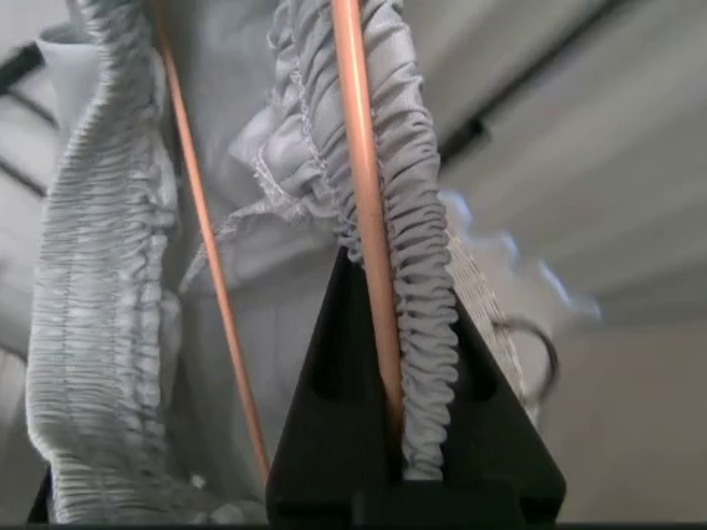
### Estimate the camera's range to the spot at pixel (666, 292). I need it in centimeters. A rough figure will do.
Roughly 136 cm from the viewpoint.

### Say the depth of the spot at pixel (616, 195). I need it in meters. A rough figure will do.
Looks like 1.20 m.

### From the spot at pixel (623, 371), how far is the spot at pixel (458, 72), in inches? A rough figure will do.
34 in or so.

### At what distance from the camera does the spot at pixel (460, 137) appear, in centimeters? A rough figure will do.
Estimated at 123 cm.

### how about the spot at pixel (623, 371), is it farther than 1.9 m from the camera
No

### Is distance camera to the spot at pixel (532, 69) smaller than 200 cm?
Yes

